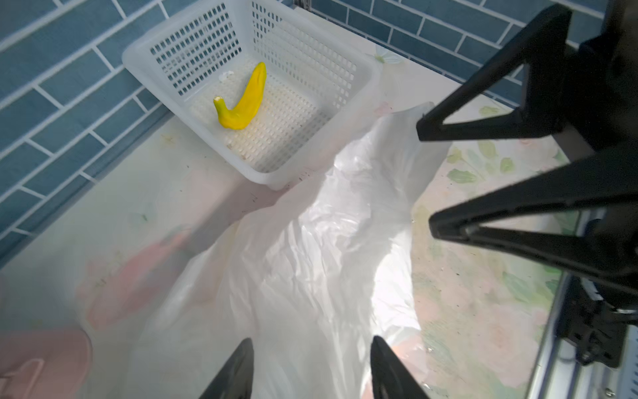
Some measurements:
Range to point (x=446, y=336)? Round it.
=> 32 centimeters.
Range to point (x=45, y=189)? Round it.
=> 37 centimeters.
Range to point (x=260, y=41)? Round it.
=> 46 centimeters.
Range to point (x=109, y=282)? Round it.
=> 34 centimeters.
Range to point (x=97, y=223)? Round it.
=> 38 centimeters.
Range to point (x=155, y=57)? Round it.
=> 38 centimeters.
